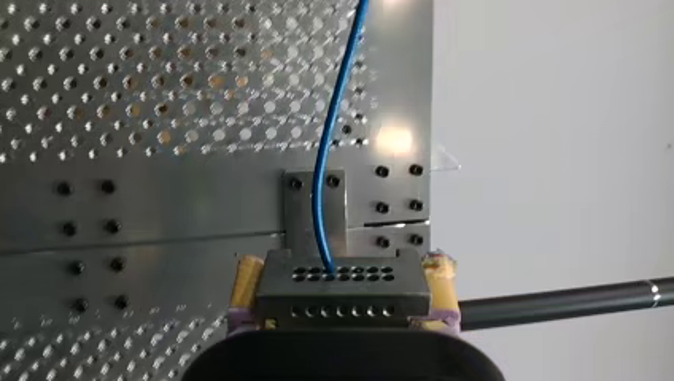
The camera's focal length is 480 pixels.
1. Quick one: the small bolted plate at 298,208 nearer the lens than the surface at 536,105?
yep
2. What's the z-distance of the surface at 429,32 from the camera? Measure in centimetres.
38.3 centimetres
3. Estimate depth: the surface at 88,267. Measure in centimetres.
36.8 centimetres
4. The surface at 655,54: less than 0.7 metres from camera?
yep
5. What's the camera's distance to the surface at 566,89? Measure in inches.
18.0 inches
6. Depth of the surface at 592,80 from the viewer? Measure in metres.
0.460 metres
